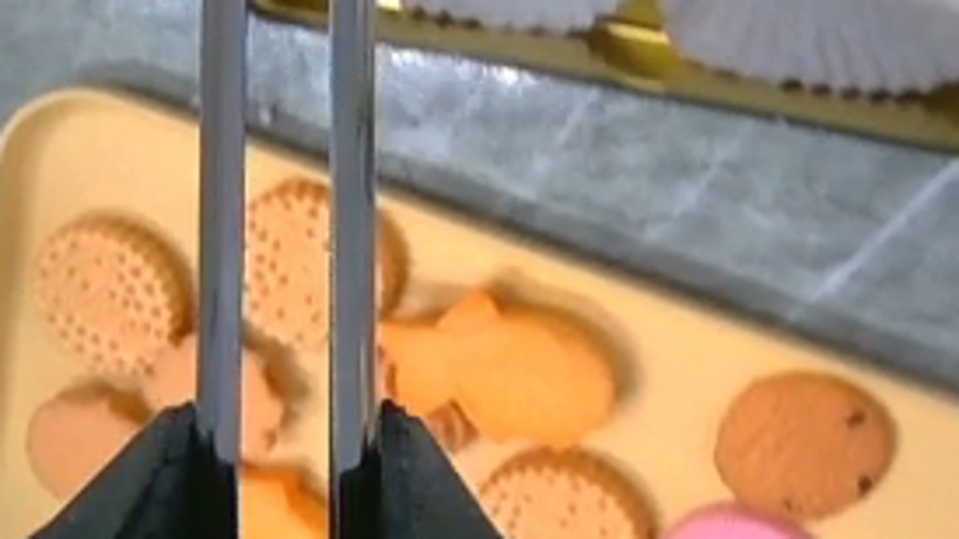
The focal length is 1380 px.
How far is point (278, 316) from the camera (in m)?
0.379
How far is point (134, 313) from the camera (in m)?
0.396
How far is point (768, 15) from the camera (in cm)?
30.2
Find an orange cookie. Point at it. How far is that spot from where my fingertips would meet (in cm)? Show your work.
Where the fingertips would meet: pixel (289, 440), depth ≈ 14.9 cm
Orange cookie: pixel (806, 442), depth ≈ 34.7 cm
Ahead = object depth - fingertip depth = 34.7 - 14.9 = 19.8 cm
Right of the fingertips ≈ 12.3 cm
Down from the fingertips ≈ 2.5 cm
Total distance = √(ahead² + right² + down²) = √(19.8² + 12.3² + 2.5²) = 23.4 cm
